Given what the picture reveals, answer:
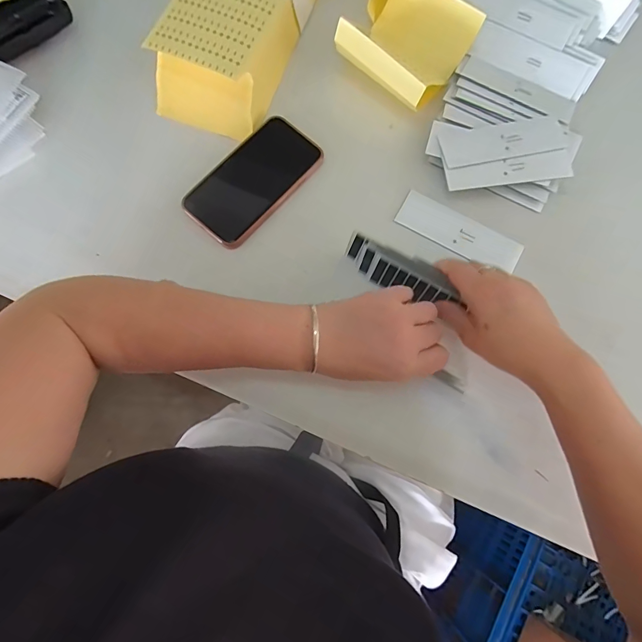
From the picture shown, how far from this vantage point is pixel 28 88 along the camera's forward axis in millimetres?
428

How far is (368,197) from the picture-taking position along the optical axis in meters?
0.436

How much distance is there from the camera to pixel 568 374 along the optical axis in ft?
0.971

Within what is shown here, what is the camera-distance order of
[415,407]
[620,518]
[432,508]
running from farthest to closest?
[432,508] > [415,407] > [620,518]

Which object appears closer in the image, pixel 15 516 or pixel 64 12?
pixel 15 516

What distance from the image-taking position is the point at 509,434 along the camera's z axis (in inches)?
15.46

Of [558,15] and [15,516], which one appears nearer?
[15,516]

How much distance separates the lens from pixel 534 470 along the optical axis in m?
0.385

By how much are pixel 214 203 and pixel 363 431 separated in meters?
0.275

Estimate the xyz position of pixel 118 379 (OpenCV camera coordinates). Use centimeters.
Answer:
(-53.4, 15.4, 106.4)

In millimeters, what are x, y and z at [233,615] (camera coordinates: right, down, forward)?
(-45, 153, 210)

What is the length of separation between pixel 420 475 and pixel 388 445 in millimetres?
41

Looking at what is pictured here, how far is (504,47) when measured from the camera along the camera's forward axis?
1.575 ft

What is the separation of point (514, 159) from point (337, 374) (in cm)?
30.9

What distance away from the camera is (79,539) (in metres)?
0.195

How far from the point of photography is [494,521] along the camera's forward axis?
85.0 centimetres

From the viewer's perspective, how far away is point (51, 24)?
459 mm

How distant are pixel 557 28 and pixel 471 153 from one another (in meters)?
0.207

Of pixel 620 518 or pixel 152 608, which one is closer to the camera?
pixel 152 608

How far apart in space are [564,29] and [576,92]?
76mm

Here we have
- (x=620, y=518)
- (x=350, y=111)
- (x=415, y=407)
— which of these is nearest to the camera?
(x=620, y=518)

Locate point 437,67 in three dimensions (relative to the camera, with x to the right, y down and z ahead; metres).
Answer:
(0.138, -0.302, 0.479)

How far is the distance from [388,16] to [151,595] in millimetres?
598
